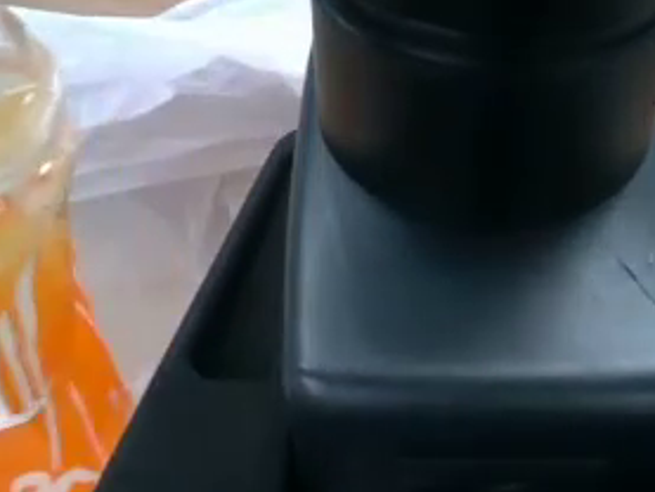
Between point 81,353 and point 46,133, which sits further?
point 81,353

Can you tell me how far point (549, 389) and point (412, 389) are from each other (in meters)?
0.01

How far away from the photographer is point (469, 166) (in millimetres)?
69

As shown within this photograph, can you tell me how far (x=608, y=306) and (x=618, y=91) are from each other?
1.9 cm

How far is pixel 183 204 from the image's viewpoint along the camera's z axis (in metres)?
0.36

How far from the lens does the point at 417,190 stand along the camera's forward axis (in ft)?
0.24

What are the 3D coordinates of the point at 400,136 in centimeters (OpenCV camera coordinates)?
(0.7, -1.0, 6.9)

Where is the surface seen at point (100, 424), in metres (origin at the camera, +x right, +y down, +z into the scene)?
(-0.056, 0.044, 0.206)

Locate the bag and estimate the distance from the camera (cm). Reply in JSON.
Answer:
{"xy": [209, 60], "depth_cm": 22.2}

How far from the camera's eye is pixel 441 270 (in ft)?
0.23

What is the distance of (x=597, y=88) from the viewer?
2.49 inches

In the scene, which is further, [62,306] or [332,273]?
[62,306]

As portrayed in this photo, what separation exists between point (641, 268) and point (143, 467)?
4.9 centimetres

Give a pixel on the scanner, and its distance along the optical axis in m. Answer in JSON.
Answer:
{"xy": [516, 107], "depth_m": 0.063}

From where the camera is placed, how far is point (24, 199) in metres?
0.16

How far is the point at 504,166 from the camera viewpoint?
0.07 m

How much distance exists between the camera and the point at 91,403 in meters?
0.20

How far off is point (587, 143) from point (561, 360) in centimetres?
1.9
